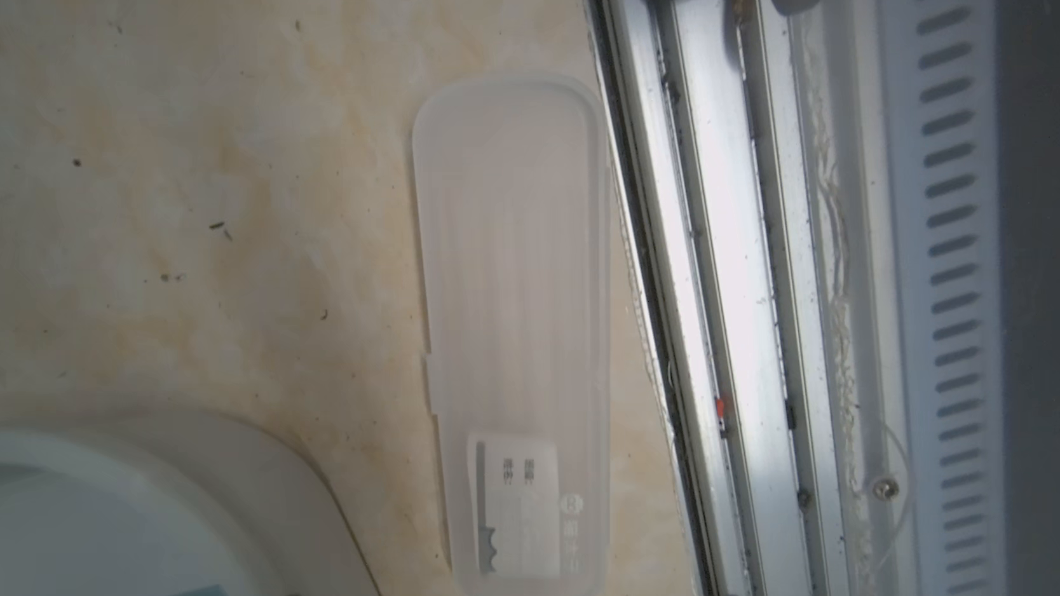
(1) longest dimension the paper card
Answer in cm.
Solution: Best guess, 6.6 centimetres.
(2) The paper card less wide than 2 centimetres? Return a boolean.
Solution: False
